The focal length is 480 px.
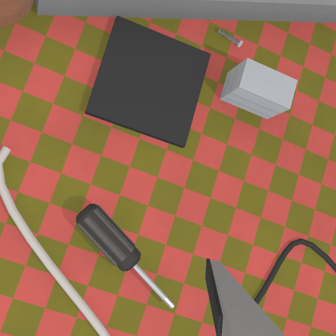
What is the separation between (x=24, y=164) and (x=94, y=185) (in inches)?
2.25

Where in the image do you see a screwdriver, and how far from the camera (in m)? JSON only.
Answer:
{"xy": [114, 244], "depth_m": 0.370}

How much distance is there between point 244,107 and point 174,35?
3.51 inches

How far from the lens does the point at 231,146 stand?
1.422 ft

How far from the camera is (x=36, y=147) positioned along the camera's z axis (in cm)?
38.2

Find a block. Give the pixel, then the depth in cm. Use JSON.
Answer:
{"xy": [258, 89], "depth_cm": 40.4}

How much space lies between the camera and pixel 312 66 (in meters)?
0.470

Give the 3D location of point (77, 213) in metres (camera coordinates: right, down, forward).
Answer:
(-0.072, 0.037, 0.385)

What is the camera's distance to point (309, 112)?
463 mm

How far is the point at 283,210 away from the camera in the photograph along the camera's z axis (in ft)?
1.449

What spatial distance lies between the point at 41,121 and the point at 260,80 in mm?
183

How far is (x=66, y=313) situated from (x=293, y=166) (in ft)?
0.781

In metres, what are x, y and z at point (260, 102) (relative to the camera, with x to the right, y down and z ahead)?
(0.079, -0.056, 0.415)

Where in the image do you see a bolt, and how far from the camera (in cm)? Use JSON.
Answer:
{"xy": [230, 38], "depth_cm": 44.2}

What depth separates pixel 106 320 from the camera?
0.382m

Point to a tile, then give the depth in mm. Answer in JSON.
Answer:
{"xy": [148, 82], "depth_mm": 410}

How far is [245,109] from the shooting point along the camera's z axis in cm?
44.1

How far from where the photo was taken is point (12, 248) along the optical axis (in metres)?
0.368
